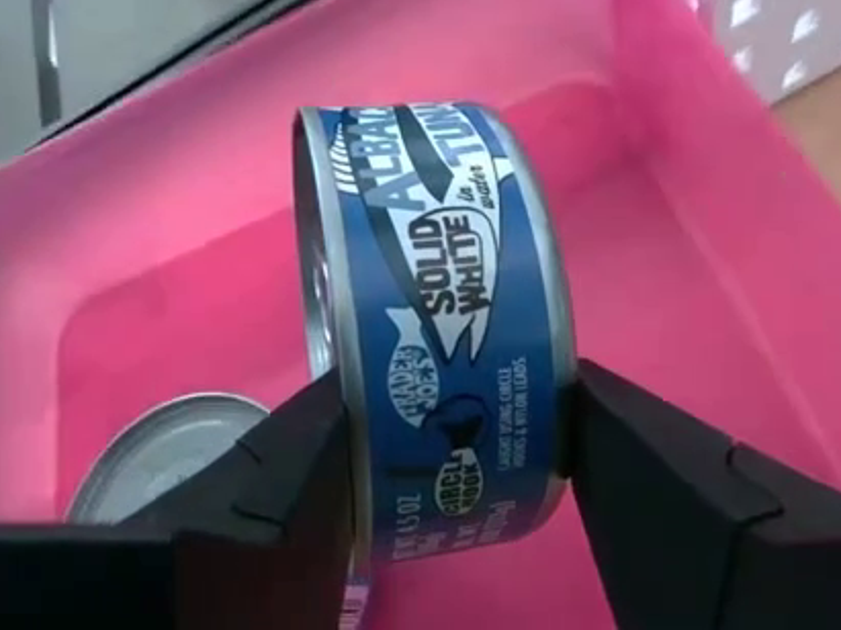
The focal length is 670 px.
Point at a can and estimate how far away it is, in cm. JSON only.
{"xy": [438, 324], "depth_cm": 8.8}
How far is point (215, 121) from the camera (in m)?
0.22
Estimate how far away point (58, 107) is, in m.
1.86
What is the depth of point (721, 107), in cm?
15.1
